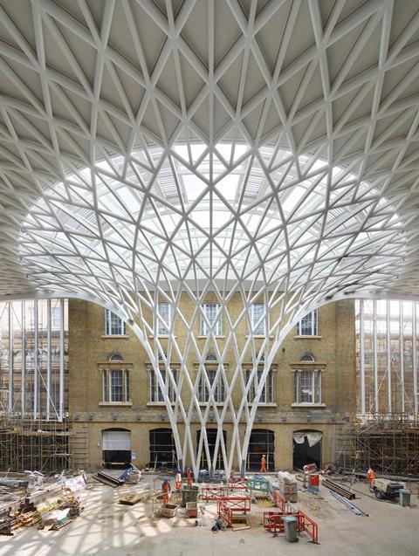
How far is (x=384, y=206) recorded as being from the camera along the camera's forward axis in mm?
23281

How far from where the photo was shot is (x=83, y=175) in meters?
20.8

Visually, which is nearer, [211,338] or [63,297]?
[211,338]

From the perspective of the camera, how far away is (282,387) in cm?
3894

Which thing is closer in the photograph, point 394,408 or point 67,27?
point 67,27

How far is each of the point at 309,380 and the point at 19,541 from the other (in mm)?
26126

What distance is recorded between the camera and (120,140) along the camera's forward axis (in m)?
17.8

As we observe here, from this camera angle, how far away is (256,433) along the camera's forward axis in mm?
38625

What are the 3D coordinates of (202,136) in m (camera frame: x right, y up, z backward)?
(-0.27, 5.73, -17.41)

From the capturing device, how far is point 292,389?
128 feet

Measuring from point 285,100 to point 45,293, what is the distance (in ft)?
100

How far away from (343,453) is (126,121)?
110 feet

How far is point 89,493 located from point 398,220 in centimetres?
2700

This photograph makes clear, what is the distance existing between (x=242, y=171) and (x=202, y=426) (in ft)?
63.3

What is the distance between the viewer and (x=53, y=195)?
24141mm

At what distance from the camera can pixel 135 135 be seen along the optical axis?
17.2 m

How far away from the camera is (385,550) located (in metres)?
19.6

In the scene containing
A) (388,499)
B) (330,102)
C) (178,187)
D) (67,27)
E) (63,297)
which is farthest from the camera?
(63,297)

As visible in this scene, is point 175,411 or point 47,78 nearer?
point 47,78

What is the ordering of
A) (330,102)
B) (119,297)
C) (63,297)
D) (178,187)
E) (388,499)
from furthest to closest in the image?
(63,297) > (119,297) > (388,499) > (178,187) > (330,102)

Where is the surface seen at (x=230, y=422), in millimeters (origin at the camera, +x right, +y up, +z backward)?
(1806, -12678, -37844)

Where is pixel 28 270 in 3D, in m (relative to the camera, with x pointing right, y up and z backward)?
(-13.94, 0.60, -33.09)

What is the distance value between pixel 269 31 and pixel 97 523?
24.7 m
